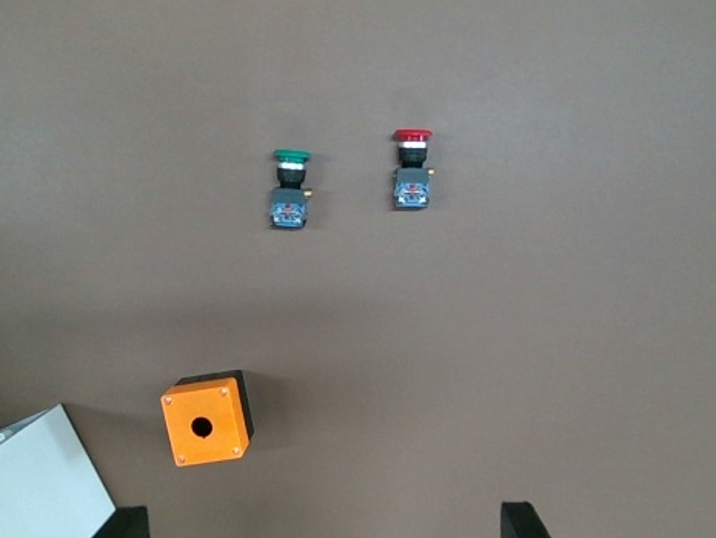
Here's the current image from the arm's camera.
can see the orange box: Y
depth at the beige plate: No beige plate visible
